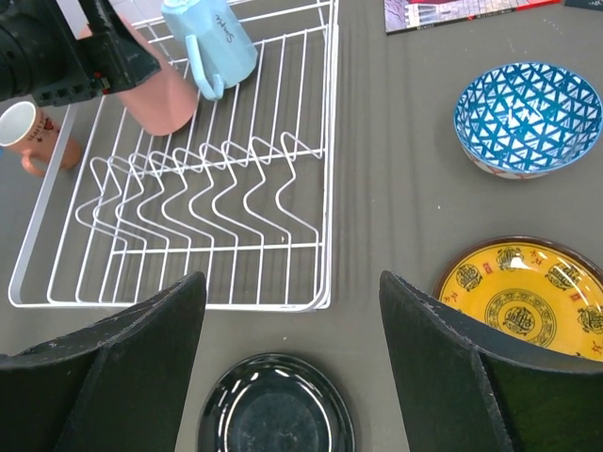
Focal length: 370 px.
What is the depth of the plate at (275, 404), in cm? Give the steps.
Actual size ≈ 13.2 cm
Edge pixels: (206, 402), (343, 402)
Size in pixels = 343 - 206 = 137 px
Depth = focal length · actual size / size in pixels = 370 · 13.2 / 137 = 35.6 cm
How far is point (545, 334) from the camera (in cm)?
30.8
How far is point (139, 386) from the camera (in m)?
0.09
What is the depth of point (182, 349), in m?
0.12
